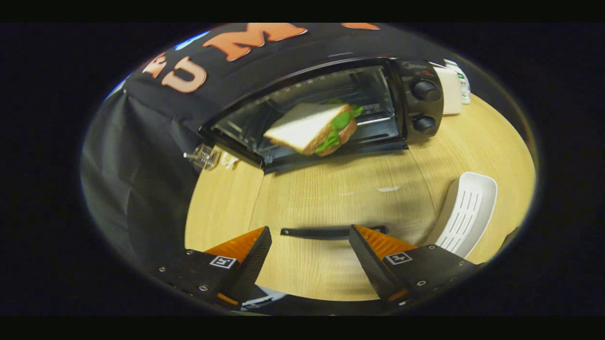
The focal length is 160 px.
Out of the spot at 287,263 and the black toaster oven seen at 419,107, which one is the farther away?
spot at 287,263
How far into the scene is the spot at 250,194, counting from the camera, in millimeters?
386
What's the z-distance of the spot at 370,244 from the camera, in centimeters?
9.8
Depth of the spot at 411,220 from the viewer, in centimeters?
17.1
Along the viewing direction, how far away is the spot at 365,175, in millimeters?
250
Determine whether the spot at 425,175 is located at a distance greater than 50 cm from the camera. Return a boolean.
False
